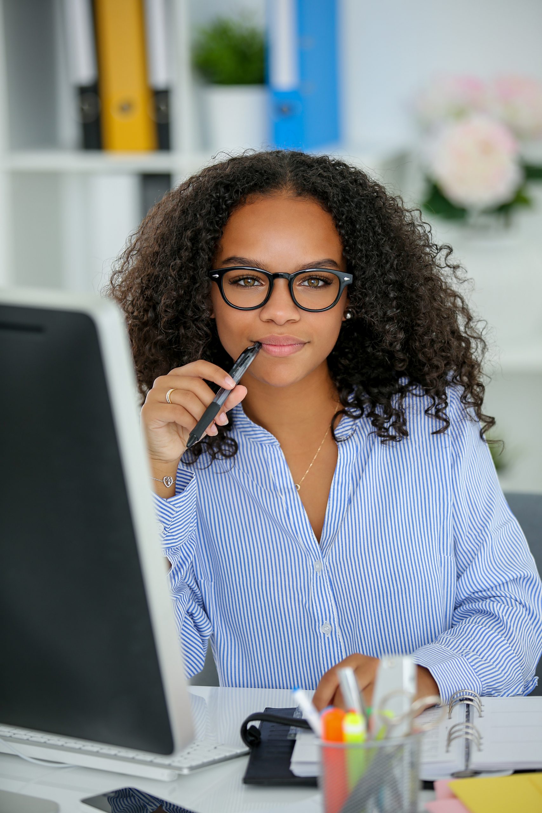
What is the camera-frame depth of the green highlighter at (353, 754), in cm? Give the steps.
Opposite edges: (348, 711), (356, 782)
Real span across the line of sight ≈ 5.5 cm
Span in pixels = √((356 − 348)² + (782 − 711)²) = 71 px
Focal length ≈ 2180 px
Depth = focal length × real span / span in pixels = 2180 × 5.5 / 71 = 168.9 cm
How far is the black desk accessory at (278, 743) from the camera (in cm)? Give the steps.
Opposite edges: (280, 708), (280, 785)
Real span across the line of sight ≈ 6.5 cm
Span in pixels = 785 − 708 = 77 px
Depth = focal length × real span / span in pixels = 2180 × 6.5 / 77 = 184.0 cm
